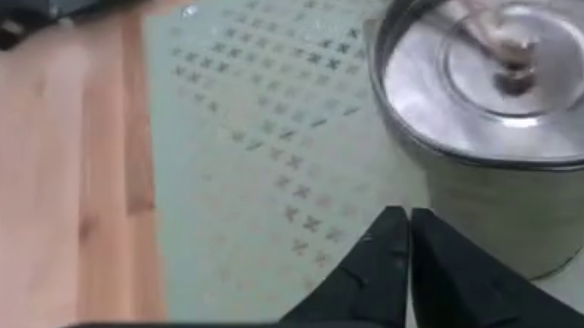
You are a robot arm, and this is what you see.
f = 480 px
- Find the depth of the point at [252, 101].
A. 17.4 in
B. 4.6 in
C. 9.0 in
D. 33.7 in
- A.
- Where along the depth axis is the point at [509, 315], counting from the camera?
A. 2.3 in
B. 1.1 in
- A.
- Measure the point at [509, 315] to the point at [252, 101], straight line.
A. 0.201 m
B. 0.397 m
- B.
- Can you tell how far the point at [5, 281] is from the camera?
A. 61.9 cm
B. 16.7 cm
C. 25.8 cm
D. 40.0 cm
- D.
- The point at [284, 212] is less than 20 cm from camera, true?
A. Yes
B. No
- B.
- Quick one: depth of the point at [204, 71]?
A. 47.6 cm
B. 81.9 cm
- A.
